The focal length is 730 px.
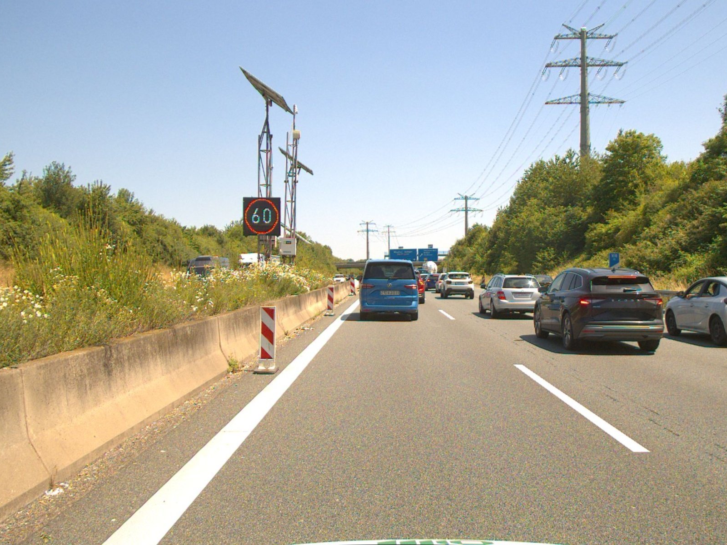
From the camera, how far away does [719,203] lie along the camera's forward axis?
39.3m

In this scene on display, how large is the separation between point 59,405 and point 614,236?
2378 inches

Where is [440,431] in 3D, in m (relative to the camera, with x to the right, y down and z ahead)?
(0.75, 1.47, 7.09)

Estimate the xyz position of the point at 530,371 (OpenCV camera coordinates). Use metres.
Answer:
(2.59, 1.46, 11.24)

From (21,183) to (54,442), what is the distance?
56.1 m

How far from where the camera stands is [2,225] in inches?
2013

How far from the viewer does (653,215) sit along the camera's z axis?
5087 cm

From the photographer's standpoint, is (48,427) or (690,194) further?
(690,194)

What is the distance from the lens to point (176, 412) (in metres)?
7.99

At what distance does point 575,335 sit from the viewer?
1430 cm

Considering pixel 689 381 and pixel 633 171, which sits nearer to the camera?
pixel 689 381

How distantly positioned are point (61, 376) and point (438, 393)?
4.82 metres

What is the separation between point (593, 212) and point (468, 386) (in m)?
65.3

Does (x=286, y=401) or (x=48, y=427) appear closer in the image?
(x=48, y=427)

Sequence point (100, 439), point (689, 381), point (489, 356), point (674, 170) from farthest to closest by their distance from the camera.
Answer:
point (674, 170) → point (489, 356) → point (689, 381) → point (100, 439)

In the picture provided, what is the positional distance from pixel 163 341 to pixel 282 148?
20267mm

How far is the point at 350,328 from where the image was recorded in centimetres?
1999

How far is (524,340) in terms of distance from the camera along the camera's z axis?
1633 cm

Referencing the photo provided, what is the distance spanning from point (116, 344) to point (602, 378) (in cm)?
676

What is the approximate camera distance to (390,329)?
755 inches

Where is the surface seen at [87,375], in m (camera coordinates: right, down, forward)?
(-2.31, 0.82, 6.27)

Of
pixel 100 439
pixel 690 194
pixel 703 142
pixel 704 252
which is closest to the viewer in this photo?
pixel 100 439

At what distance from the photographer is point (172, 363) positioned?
864 cm
